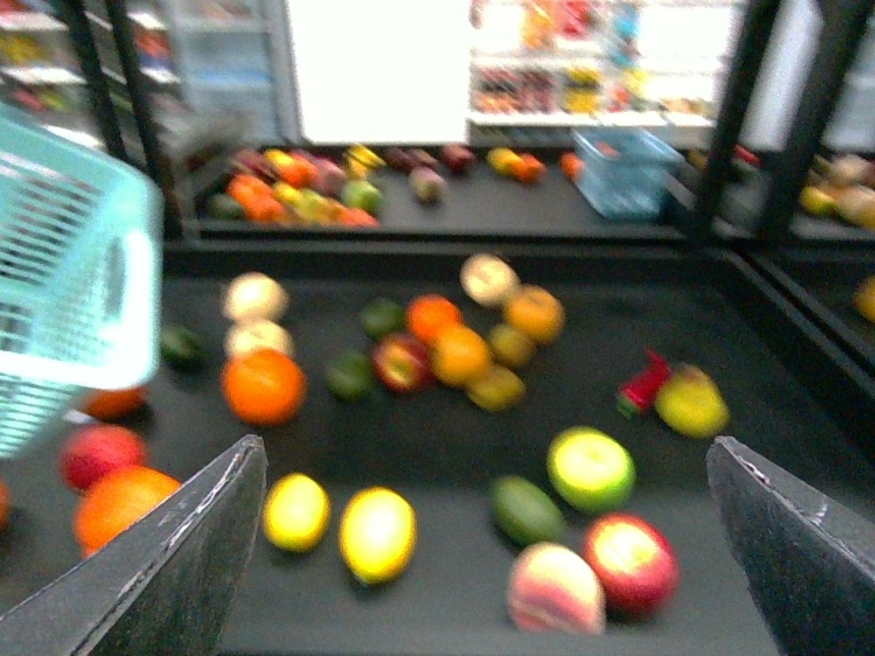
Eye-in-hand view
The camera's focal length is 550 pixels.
### Give me the signed offset of the green lime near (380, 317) from the camera along each of the axes x right, y down, z forward, in mm.
(-91, -26, 877)

### What is the position of the lemon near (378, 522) expressed in the camera frame? Axes: x right, y down, z forward. Answer in mm.
(-58, 183, 528)

